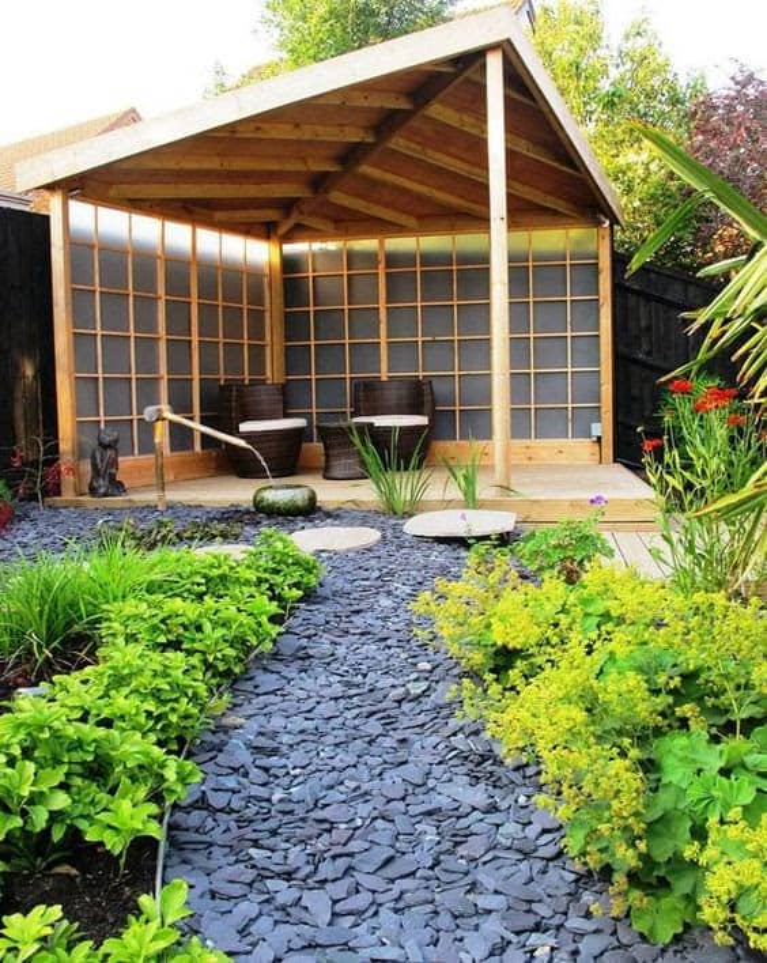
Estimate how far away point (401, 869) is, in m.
1.917
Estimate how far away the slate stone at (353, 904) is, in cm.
180.3
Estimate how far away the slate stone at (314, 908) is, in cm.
179.5
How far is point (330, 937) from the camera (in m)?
1.708
